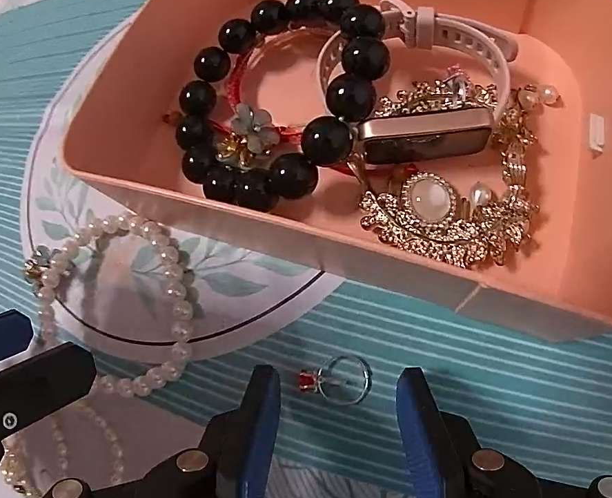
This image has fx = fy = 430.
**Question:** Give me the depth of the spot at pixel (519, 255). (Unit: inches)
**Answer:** 5

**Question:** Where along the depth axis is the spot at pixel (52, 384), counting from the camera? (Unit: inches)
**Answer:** 4

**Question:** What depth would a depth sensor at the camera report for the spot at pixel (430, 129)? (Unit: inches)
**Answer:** 5

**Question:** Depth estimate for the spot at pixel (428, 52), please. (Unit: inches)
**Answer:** 6

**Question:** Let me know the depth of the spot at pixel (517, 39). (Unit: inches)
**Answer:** 6

